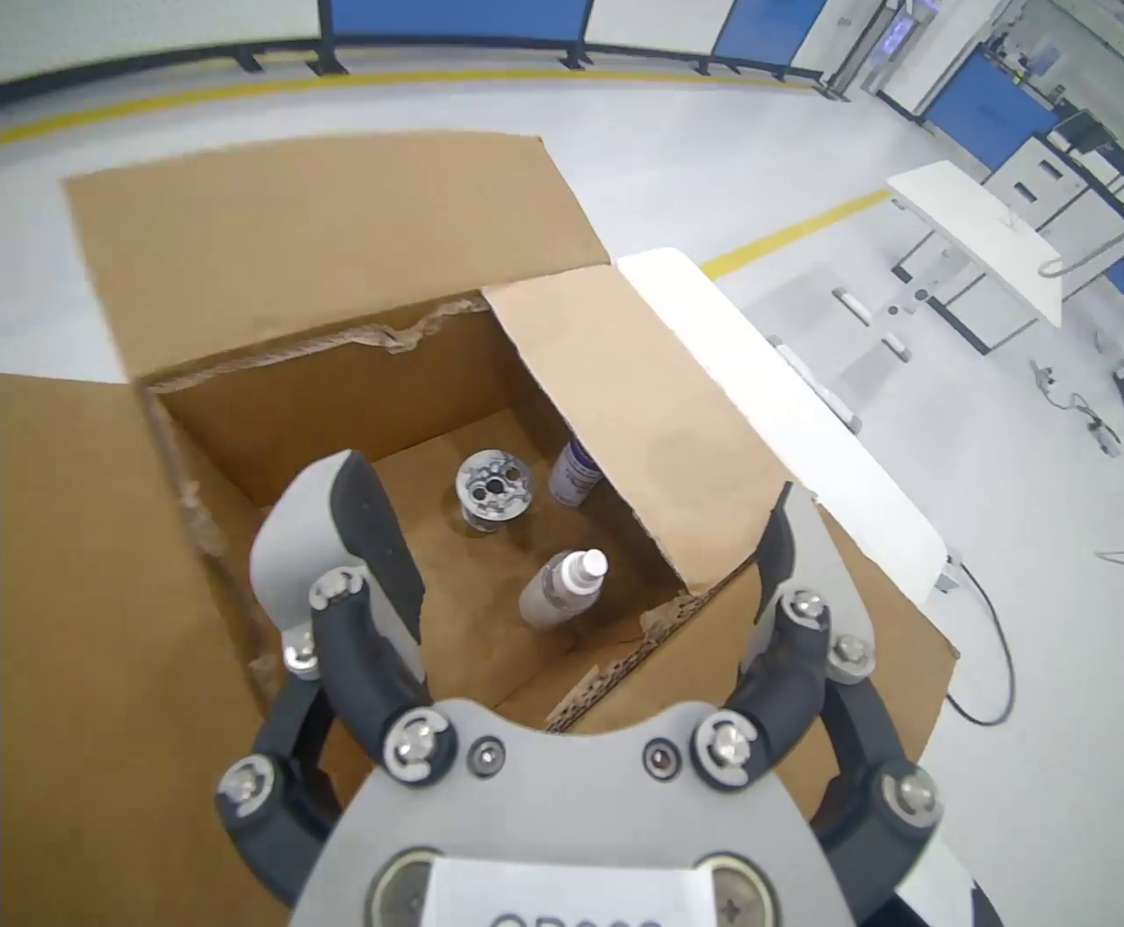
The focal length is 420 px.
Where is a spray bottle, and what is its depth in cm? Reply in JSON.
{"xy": [564, 585], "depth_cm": 24.4}
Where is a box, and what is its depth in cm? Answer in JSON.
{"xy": [308, 262], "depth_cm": 22.9}
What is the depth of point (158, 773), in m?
0.113
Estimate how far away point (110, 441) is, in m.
0.160
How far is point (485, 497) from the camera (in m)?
0.316
